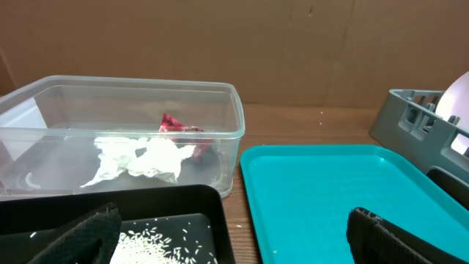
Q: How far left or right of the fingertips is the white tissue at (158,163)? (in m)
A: 0.096 meters to the left.
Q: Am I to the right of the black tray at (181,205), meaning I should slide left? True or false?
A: True.
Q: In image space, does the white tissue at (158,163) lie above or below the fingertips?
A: Above.
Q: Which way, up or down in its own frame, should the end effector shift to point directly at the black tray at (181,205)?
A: Down.
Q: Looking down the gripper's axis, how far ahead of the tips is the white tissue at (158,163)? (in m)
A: About 0.181 meters.
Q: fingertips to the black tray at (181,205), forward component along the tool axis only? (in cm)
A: About 15.0 centimeters.
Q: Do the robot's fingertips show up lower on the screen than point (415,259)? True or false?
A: False.
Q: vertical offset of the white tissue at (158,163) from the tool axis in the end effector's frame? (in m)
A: 0.095 meters down.
